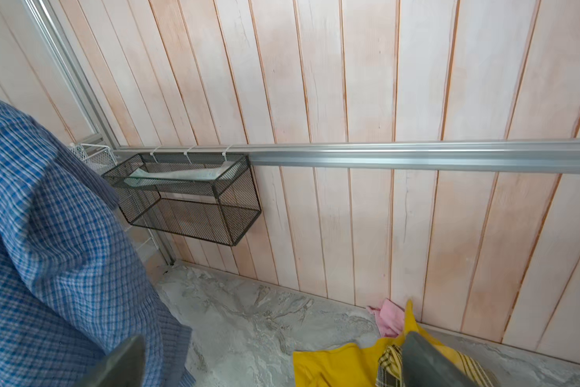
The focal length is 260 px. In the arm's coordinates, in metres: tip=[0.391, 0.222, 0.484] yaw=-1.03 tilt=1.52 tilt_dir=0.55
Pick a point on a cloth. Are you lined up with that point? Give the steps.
Cloth: pixel (32, 288)
Spot straight below the gripper: below the picture
Gap right in the picture ≈ -0.213 m
Gap up in the picture ≈ 0.104 m
Picture right, in the arm's axes = (cos(yaw), sin(yaw)) = (cos(-1.03), sin(-1.03)) = (0.515, -0.857)
Picture up, in the arm's axes = (-sin(yaw), cos(yaw)) = (0.857, 0.515)
Move = gap right × picture right + gap up × picture up = -0.213 × (0.515, -0.857) + 0.104 × (0.857, 0.515) = (-0.021, 0.236) m
Target = tip + move = (0.391, 0.222) + (-0.021, 0.236) = (0.370, 0.458) m
Distance to move = √((-0.021)² + 0.236²) = 0.237 m
Lined up (within 0.02 m)? 0.237 ≥ 0.02, so no
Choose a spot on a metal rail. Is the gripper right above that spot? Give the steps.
Metal rail: pixel (553, 154)
Spot straight below the gripper: below the picture
Gap right in the picture ≈ 0.333 m
Gap up in the picture ≈ 0.240 m
Picture right, in the arm's axes = (cos(yaw), sin(yaw)) = (cos(-1.03), sin(-1.03)) = (0.515, -0.857)
Picture up, in the arm's axes = (-sin(yaw), cos(yaw)) = (0.857, 0.515)
Move = gap right × picture right + gap up × picture up = 0.333 × (0.515, -0.857) + 0.240 × (0.857, 0.515) = (0.377, -0.162) m
Target = tip + move = (0.391, 0.222) + (0.377, -0.162) = (0.768, 0.060) m
Distance to move = √(0.377² + (-0.162)²) = 0.410 m
Lined up (within 0.02 m)? 0.410 ≥ 0.02, so no
